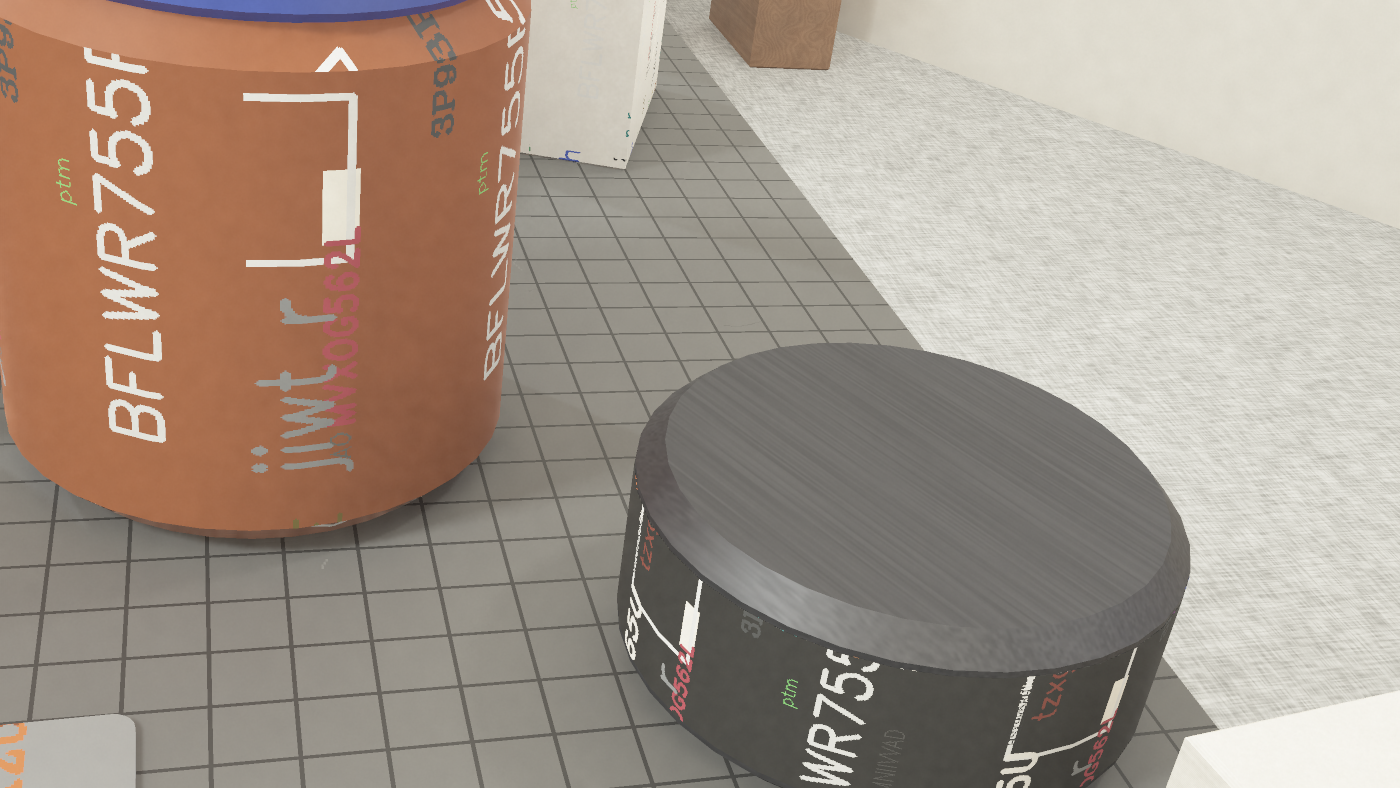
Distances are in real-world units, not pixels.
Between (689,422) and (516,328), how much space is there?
0.101m

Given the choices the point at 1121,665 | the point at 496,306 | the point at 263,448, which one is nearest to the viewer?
the point at 1121,665

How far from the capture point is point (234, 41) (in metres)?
0.213

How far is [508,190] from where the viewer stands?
0.258 m

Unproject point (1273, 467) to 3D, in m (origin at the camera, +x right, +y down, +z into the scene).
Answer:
(0.739, 0.095, 2.025)

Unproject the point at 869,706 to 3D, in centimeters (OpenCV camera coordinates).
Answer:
(2.2, 4.1, 20.8)

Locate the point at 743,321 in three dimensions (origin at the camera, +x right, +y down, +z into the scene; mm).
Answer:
(10, -16, 349)

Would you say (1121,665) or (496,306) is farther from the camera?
(496,306)

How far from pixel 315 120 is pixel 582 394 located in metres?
0.106

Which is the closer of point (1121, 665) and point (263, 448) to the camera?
point (1121, 665)

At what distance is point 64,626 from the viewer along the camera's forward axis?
235 millimetres

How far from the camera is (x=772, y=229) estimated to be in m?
0.395

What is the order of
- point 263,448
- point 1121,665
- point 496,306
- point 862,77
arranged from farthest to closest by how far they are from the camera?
point 862,77, point 496,306, point 263,448, point 1121,665

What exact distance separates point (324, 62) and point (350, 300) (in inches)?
1.46

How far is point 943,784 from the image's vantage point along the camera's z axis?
0.702 ft

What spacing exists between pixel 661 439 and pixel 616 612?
0.114 feet

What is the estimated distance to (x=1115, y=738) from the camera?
227mm

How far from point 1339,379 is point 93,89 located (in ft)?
7.516

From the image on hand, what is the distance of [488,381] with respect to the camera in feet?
0.896

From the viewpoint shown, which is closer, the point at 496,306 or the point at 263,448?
the point at 263,448

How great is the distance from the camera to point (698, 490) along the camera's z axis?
0.225 meters

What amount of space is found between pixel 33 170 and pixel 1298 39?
292.7 centimetres

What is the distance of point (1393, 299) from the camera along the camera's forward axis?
255.3 cm
